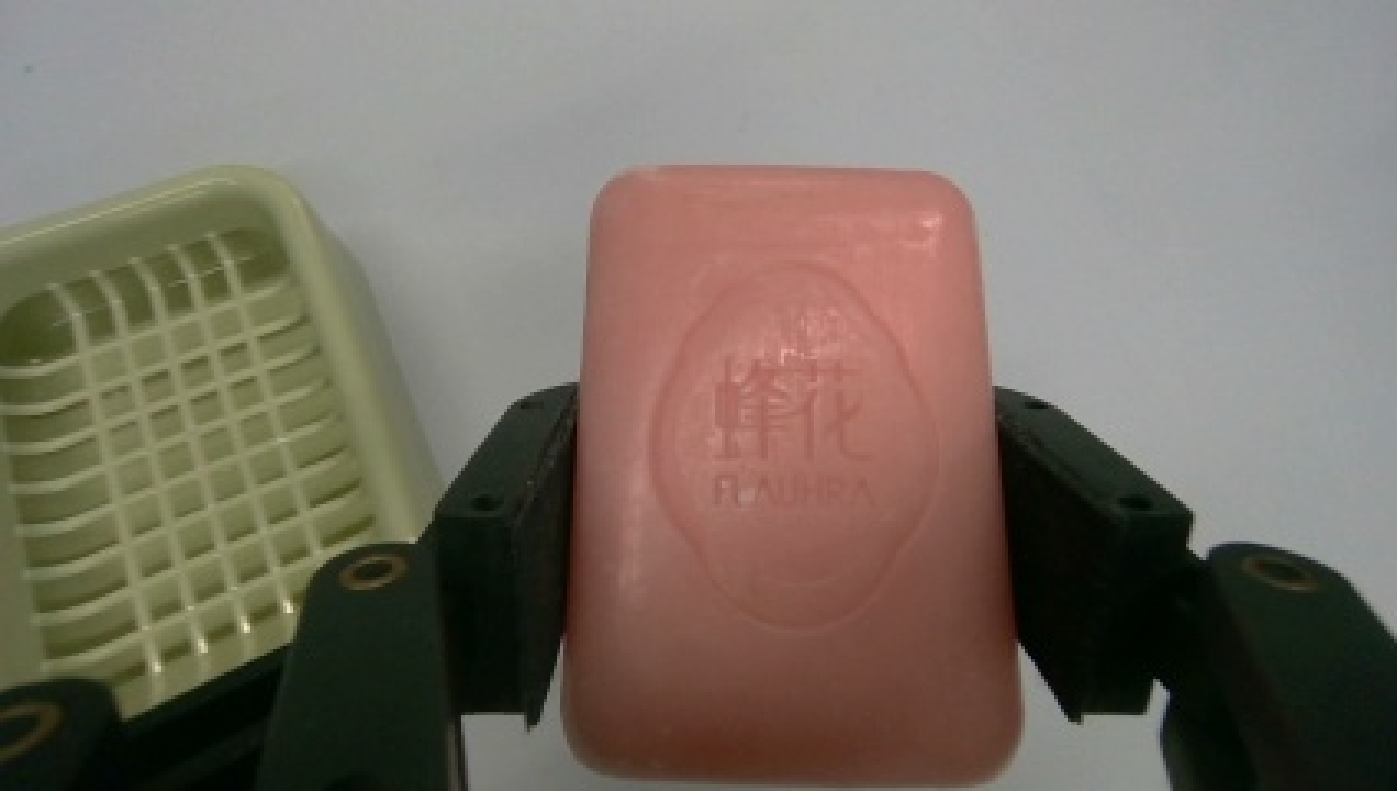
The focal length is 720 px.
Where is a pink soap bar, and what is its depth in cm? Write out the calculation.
Location: (792, 654)
Edge pixels: (578, 476), (996, 476)
Size in the image = 996 - 578 = 418 px
Real size: about 4.9 cm
Depth = focal length * real size / size in the image = 720 * 4.9 / 418 = 8.4 cm
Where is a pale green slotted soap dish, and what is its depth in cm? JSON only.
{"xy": [215, 453], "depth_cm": 16.2}
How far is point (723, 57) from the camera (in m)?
0.23
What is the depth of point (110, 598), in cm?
14.9
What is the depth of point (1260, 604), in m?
0.06
